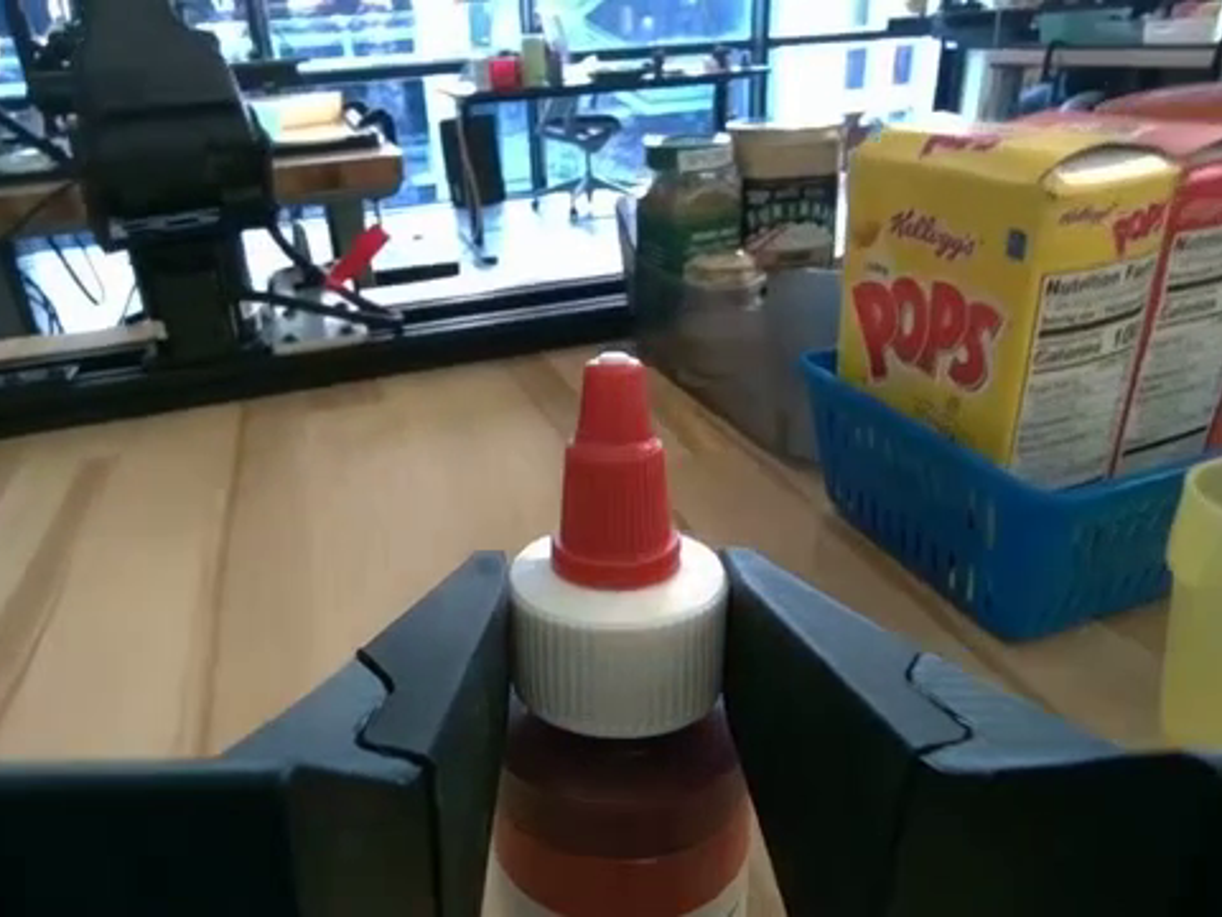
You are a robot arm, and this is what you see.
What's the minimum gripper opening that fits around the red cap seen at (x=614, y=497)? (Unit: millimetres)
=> 11
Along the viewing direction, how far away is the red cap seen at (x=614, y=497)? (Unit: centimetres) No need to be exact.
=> 9
